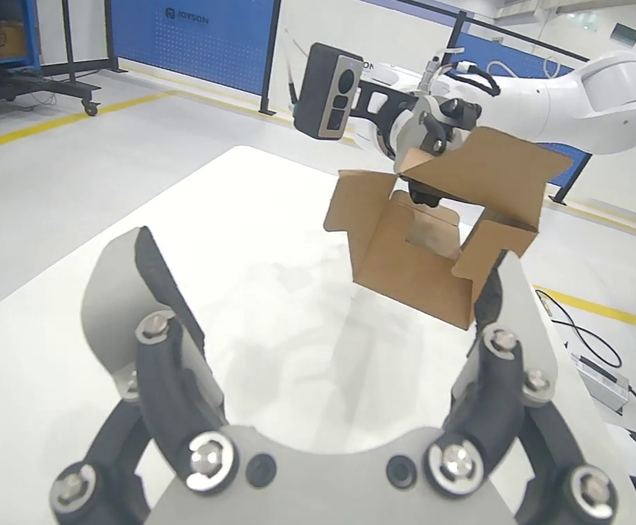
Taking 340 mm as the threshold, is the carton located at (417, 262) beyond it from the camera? No
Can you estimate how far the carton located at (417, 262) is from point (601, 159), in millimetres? 3601 mm
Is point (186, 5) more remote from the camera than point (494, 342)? Yes
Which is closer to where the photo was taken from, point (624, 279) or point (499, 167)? Point (499, 167)
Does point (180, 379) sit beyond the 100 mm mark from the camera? No
